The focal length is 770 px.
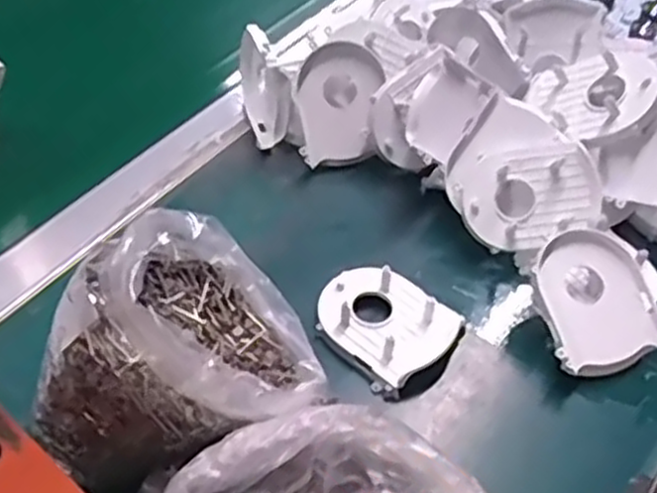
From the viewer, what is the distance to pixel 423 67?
20.75 inches

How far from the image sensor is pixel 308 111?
53.2cm

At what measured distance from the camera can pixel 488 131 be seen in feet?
1.642

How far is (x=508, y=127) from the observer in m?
0.503

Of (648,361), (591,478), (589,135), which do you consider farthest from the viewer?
(589,135)

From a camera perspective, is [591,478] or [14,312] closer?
[591,478]

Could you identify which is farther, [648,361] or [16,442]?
[648,361]

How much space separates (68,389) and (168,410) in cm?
5.2

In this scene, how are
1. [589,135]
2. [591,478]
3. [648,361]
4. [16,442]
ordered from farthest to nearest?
[589,135] → [648,361] → [591,478] → [16,442]

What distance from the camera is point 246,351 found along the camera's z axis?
1.274ft

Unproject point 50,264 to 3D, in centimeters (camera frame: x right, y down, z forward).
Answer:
(-17.9, 1.1, 49.3)

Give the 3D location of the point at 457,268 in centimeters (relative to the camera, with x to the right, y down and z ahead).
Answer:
(8.3, 1.4, 50.5)

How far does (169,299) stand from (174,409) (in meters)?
0.060

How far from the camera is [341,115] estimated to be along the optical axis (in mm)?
543

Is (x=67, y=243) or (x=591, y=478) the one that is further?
(x=67, y=243)

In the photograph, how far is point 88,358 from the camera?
35.5 cm

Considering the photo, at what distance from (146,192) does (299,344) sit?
191 mm

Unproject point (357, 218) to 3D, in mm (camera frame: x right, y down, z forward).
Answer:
(20, -19, 543)

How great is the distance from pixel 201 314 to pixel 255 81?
0.782 feet

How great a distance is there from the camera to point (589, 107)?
0.506m

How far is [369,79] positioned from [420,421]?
24.1cm

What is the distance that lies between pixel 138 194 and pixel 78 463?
20.9 centimetres

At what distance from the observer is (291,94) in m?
0.526
